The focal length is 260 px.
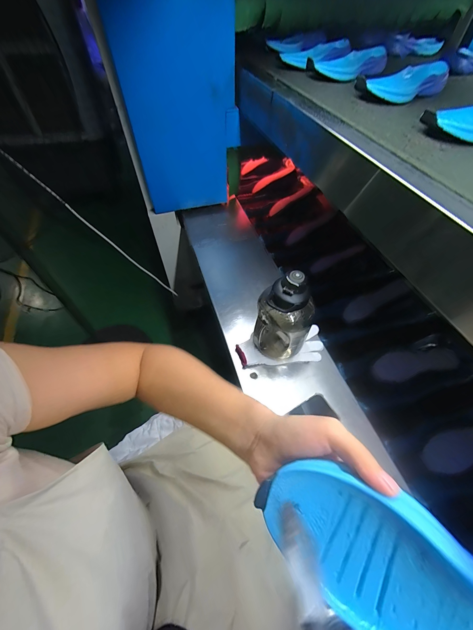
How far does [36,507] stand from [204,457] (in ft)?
1.163

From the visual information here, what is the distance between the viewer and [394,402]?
0.599 metres

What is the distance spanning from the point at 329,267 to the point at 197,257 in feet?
1.408

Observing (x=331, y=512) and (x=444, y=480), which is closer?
(x=331, y=512)

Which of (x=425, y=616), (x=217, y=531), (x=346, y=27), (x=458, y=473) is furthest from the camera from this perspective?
(x=346, y=27)

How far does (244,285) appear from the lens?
2.543ft

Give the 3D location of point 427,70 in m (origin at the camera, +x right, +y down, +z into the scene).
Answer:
(0.404, -0.517, 0.543)

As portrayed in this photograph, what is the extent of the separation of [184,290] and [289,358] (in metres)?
0.718

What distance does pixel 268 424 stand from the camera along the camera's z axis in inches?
8.63

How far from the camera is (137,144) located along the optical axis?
73.8 centimetres

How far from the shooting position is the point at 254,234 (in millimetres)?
963

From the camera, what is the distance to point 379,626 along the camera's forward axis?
0.165m

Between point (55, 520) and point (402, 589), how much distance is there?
0.761 feet

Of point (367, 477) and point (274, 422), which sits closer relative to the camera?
point (367, 477)

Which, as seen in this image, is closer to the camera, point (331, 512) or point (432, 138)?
point (331, 512)

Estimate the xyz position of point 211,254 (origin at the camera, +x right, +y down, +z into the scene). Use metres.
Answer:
(-0.083, -0.198, 0.844)

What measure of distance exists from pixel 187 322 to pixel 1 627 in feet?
4.478

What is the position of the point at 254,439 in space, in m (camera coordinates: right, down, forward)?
(0.015, 0.108, 0.223)

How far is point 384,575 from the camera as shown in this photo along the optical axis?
6.68 inches

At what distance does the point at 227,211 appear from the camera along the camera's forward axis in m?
0.964

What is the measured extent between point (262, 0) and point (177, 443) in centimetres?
104.9

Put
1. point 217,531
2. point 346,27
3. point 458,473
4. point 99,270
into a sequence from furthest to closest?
1. point 99,270
2. point 346,27
3. point 458,473
4. point 217,531

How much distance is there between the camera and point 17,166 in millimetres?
574
